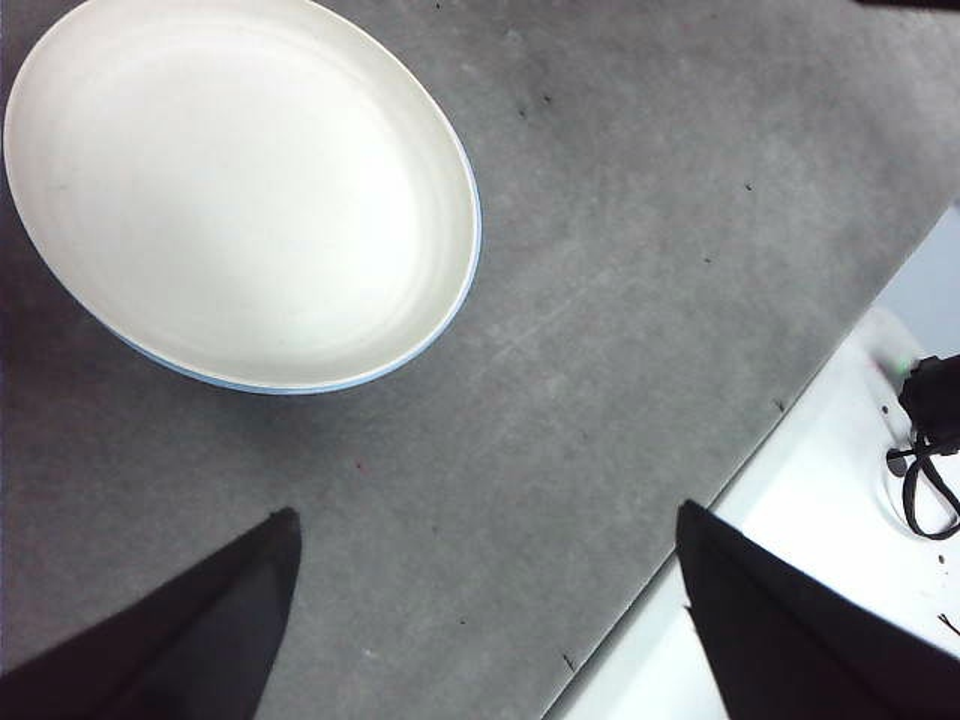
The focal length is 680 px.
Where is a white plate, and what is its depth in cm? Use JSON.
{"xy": [237, 179], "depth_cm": 32.2}
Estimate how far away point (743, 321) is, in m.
0.448
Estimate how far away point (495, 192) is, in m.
0.395
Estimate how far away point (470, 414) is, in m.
0.350
